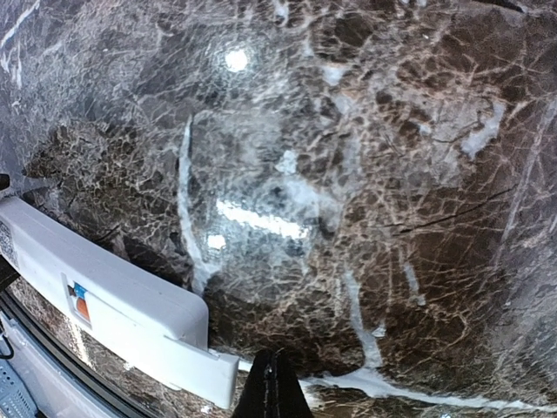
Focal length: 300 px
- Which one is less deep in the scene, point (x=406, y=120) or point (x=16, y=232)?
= point (x=406, y=120)
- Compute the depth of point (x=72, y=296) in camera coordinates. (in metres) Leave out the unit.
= 0.101
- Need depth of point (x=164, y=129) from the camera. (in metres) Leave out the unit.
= 0.084
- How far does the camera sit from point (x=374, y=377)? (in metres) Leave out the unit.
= 0.084
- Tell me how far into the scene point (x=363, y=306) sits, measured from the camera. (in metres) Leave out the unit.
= 0.078
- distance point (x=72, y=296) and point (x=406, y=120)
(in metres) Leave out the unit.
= 0.132
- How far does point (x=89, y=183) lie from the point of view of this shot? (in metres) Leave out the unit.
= 0.105
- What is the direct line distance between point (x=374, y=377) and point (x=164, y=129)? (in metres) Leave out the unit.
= 0.104
